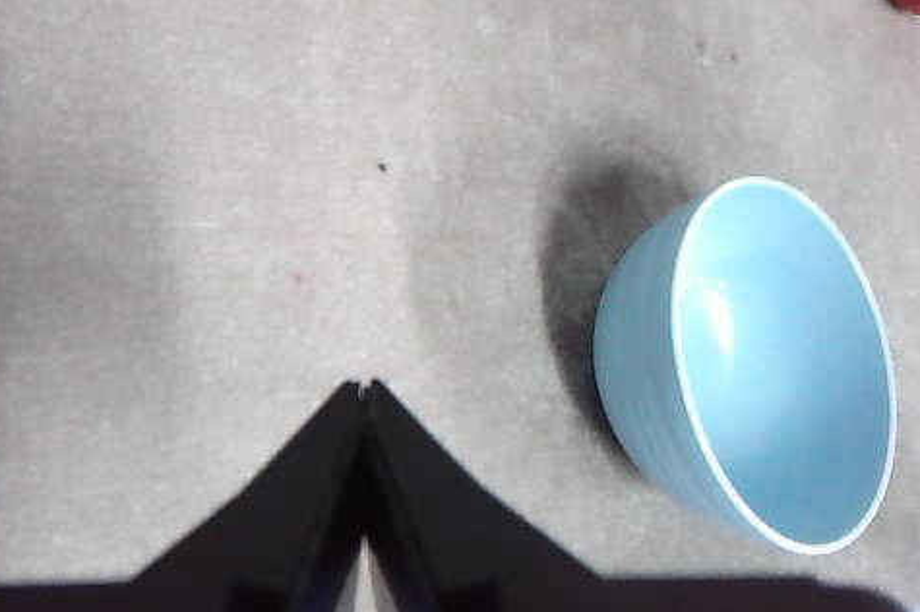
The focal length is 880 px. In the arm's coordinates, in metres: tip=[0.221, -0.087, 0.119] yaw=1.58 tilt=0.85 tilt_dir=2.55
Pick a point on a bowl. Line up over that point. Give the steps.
Bowl: pixel (748, 363)
Going straight down, the gripper lands at: (117, 476)
Offset right in the image ≈ 0.243 m
Offset up in the image ≈ 0.048 m
Image right, in the arm's axes = (cos(yaw), sin(yaw)) = (cos(1.58), sin(1.58)) = (-0.009, 1.000)
Image up, in the arm's axes = (-sin(yaw), cos(yaw)) = (-1.000, -0.009)
Move = offset right * image right + offset up * image up = 0.243 * (-0.009, 1.000) + 0.048 * (-1.000, -0.009) = (-0.050, 0.243) m
Goal = tip + move = (0.221, -0.087) + (-0.050, 0.243) = (0.171, 0.156) m
Distance to move = sqrt((-0.050)^2 + 0.243^2) = 0.248 m
Lined up already (within 0.02 m)? 0.248 >= 0.02, so no
